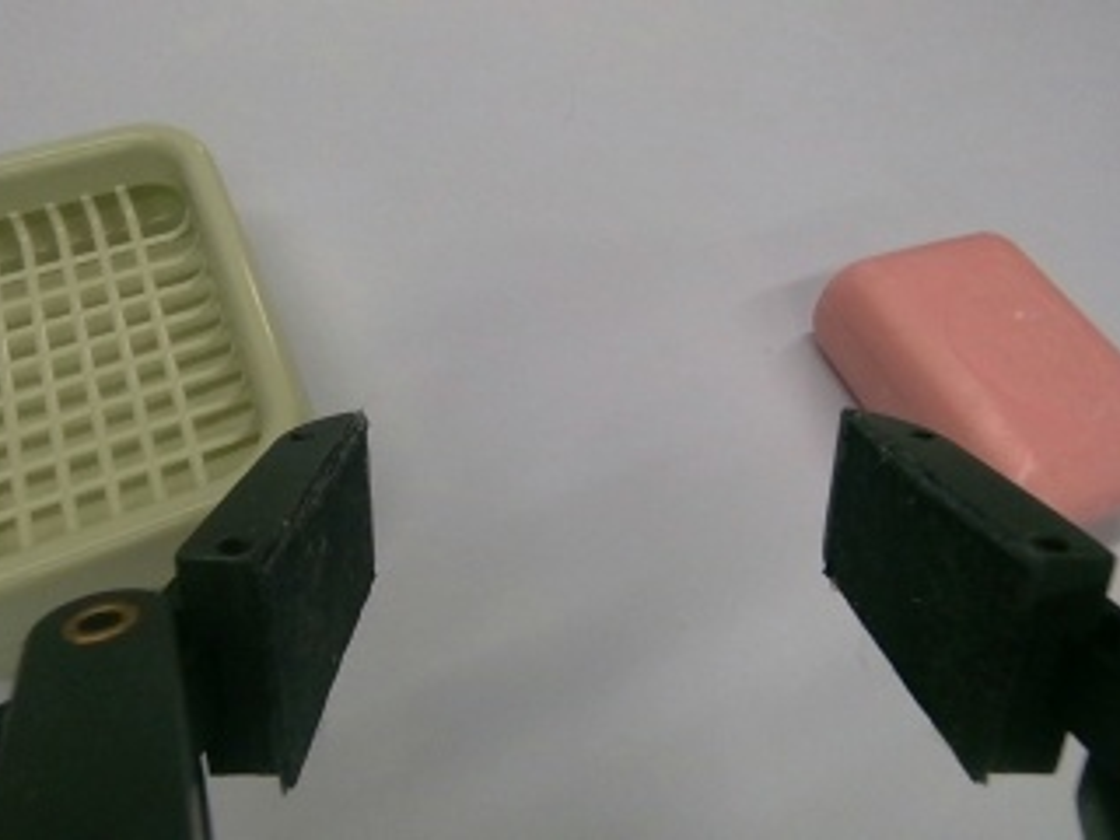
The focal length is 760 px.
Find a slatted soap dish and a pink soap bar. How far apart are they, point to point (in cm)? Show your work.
Slatted soap dish: pixel (64, 390), depth: about 17.0 cm
Pink soap bar: pixel (960, 348), depth: about 17.3 cm
Difference across the image: about 20.4 cm
Depth difference = 17.3 - 17.0 = 0.3 cm
Total distance = sqrt(difference across the image^2 + depth difference^2) = sqrt(20.4^2 + 0.3^2) = 20.4 cm
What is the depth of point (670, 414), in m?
0.193
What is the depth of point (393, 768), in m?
0.145
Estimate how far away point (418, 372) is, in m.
0.197
